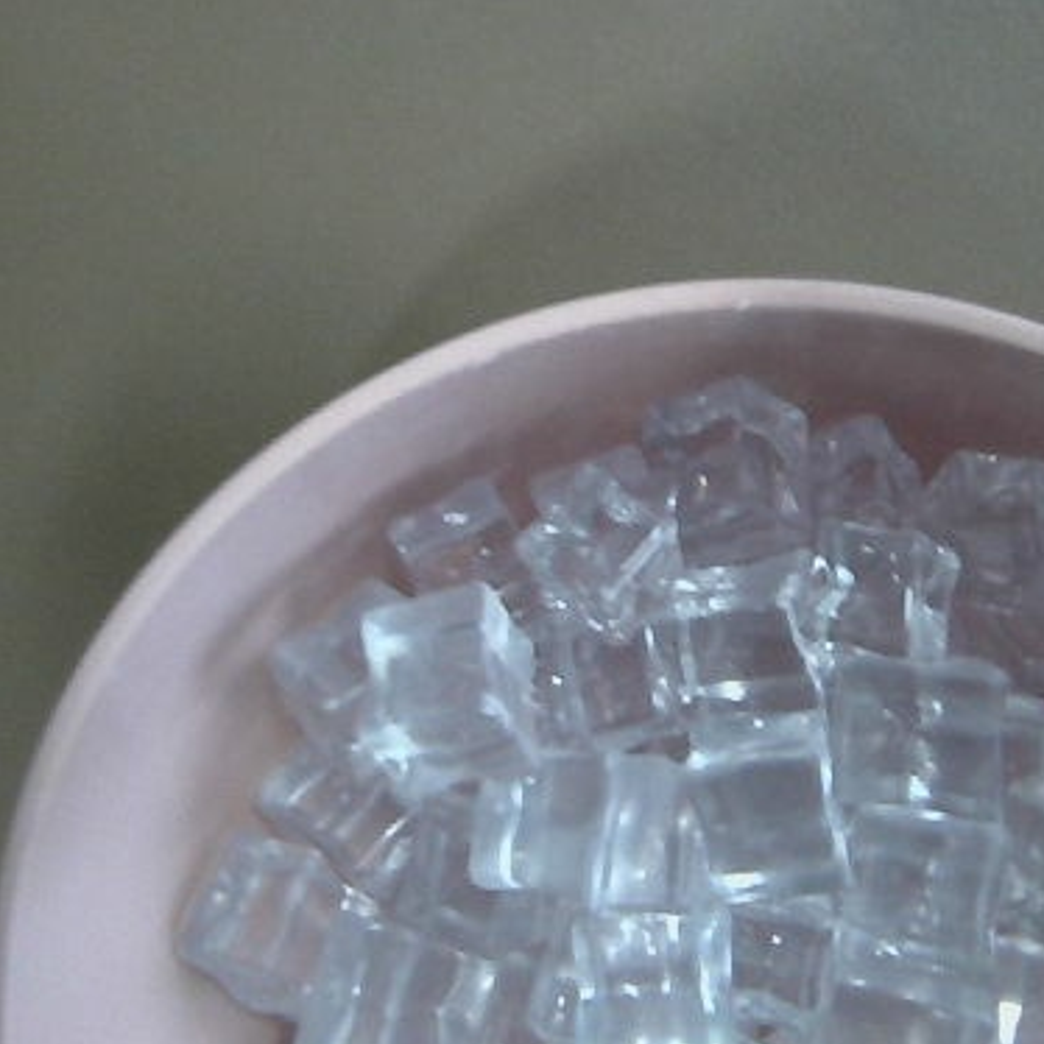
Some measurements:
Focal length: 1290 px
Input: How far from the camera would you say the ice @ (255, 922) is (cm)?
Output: 21.0 cm from the camera.
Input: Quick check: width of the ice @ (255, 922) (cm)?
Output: I'd say 2.2 cm.
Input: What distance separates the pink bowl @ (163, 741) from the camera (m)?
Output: I'd say 0.194 m.
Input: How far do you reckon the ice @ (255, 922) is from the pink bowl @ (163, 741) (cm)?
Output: Roughly 3.8 cm.
